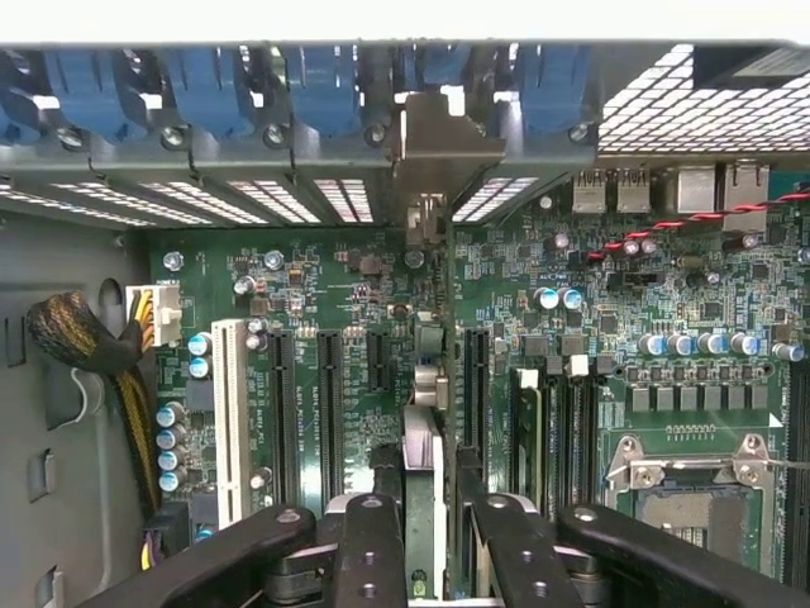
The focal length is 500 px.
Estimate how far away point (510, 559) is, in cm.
8.2
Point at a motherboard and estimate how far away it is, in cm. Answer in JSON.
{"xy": [616, 379], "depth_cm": 21.4}
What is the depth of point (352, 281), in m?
0.209
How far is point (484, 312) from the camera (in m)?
0.211
